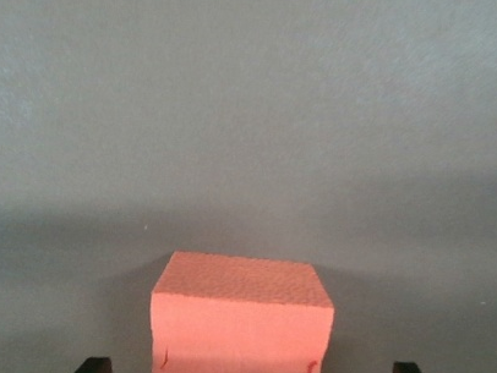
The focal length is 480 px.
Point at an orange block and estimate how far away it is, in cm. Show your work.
Position in the image: (239, 323)
Opposite edges: (153, 362), (319, 372)
Apparent span = √((319 - 153)² + (372 - 362)²) = 166 px
True span ≈ 5.1 cm
Depth = focal length · true span / apparent span = 480 · 5.1 / 166 = 14.7 cm
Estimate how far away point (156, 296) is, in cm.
14.4
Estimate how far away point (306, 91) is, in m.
0.20
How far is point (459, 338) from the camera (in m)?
0.21
